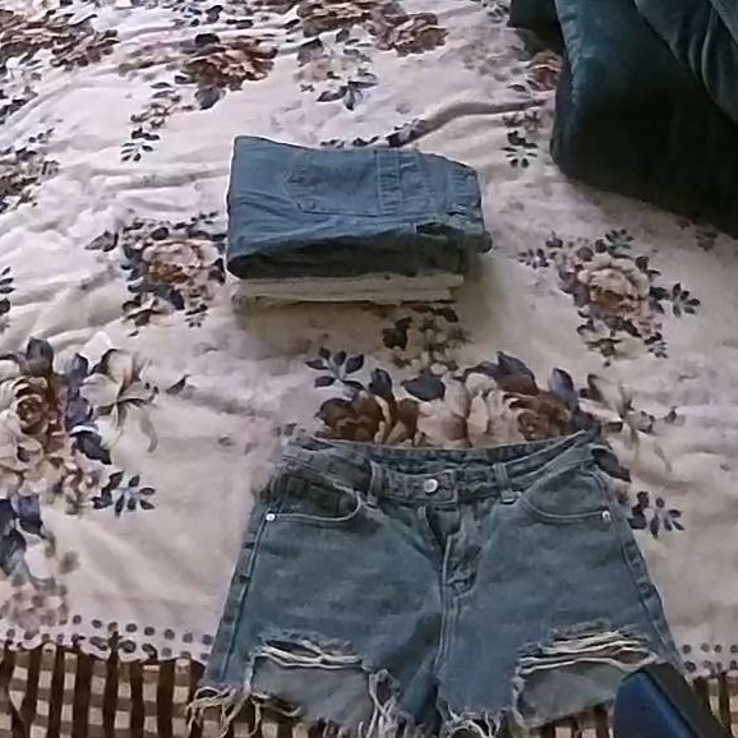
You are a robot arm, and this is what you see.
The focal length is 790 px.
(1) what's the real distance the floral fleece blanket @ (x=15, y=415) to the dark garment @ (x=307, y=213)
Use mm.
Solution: 439 mm
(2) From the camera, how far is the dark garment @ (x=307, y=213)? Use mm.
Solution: 950 mm
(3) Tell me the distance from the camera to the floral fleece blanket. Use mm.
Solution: 928 mm
